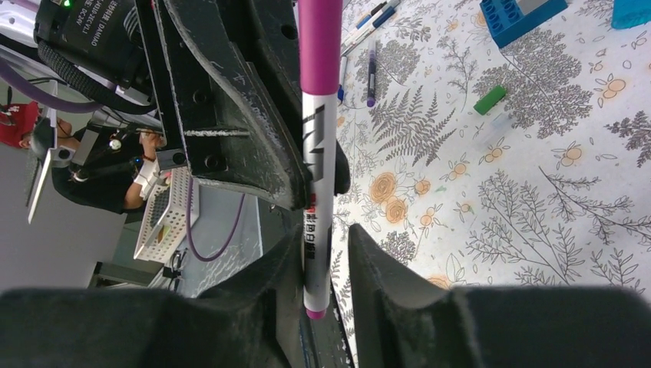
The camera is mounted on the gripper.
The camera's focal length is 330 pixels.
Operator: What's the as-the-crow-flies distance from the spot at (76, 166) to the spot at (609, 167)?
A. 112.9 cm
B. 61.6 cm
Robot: A.
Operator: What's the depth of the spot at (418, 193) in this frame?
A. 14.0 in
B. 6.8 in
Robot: A.
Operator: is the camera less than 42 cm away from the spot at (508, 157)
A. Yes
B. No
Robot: A.
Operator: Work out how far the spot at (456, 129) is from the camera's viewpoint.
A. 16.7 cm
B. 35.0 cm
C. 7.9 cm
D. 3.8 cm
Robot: B.
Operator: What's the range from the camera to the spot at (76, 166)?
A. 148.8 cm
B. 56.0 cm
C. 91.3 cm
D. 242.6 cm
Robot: C.
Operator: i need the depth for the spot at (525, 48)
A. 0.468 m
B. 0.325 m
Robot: B.
